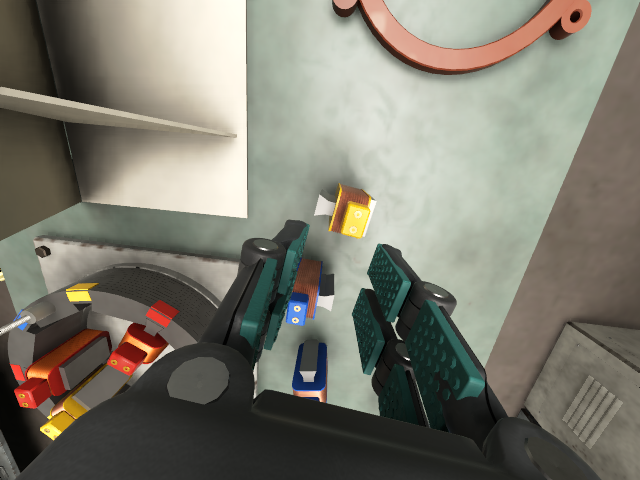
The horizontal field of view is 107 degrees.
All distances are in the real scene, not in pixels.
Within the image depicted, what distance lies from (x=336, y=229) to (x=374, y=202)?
0.039 meters

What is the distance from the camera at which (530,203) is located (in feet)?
0.811

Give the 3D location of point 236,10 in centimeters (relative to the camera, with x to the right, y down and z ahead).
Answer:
(-7.3, -20.0, 20.7)

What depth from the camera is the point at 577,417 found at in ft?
3.654

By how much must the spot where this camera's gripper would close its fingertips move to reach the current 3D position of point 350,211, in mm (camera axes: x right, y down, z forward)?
(16, -45, 47)

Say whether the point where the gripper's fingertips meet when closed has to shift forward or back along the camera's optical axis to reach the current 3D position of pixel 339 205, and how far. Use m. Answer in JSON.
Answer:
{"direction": "forward", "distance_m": 0.062}

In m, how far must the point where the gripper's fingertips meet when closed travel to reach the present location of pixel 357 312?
0.028

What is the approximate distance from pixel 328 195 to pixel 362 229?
0.218ft

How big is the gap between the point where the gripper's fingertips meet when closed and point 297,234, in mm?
36

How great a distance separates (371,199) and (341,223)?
0.111 feet

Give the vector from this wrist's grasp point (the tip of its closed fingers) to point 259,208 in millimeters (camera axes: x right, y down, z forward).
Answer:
(-74, -60, 138)

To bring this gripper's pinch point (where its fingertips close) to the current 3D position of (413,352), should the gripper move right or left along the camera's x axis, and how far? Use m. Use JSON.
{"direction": "right", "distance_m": 0.025}

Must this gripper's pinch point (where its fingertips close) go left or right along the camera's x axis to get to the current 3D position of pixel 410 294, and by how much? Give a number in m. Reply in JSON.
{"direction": "right", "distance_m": 0.029}

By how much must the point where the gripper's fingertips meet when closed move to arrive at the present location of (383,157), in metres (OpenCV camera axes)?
(0.058, -0.108, 0.114)

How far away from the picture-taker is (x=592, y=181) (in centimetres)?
101.1

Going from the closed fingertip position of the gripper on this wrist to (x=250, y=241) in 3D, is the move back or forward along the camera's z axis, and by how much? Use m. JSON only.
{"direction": "back", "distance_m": 0.040}

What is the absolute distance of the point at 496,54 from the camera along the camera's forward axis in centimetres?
20.0

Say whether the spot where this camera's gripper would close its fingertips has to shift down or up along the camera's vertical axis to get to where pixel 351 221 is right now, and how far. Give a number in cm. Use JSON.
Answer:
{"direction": "up", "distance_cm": 3.8}

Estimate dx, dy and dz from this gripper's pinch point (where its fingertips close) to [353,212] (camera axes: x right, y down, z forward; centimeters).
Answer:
(1.8, -4.5, 4.7)

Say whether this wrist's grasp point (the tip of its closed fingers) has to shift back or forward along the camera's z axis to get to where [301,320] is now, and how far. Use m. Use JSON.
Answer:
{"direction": "forward", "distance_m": 0.079}
